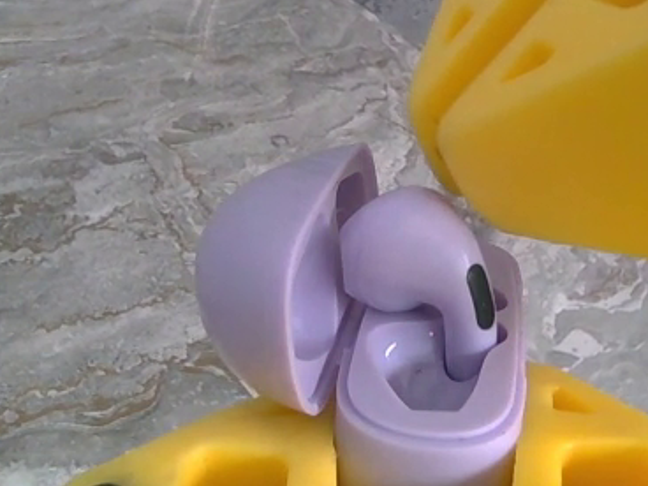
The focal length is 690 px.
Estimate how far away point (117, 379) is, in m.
0.301
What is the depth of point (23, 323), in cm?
30.3
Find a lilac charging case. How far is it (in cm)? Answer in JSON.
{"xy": [425, 437], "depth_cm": 6.6}
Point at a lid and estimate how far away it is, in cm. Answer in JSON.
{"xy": [268, 252], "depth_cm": 6.9}
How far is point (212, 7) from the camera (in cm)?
56.3
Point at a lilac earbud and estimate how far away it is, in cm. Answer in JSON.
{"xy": [409, 250], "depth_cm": 7.9}
